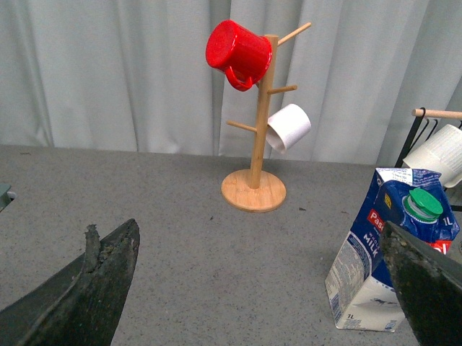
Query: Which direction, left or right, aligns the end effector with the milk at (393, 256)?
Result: Right
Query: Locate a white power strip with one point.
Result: Not in frame
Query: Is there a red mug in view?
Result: Yes
